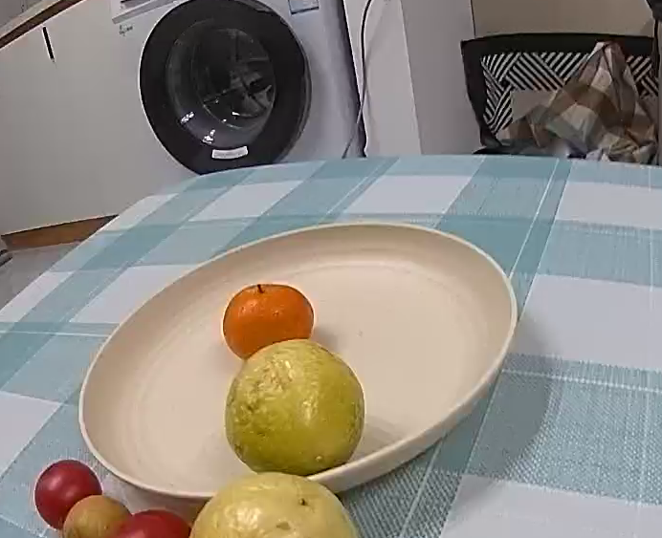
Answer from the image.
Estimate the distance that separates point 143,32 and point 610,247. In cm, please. Just about 187.5 cm.
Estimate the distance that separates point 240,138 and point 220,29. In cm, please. Just about 37.3 cm.
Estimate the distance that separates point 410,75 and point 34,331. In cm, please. Just about 133.9 cm.
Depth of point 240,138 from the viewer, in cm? It's 168.5 cm away.
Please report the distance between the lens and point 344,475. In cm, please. 17.9 cm from the camera.
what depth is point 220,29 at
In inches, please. I'd say 66.4 in.
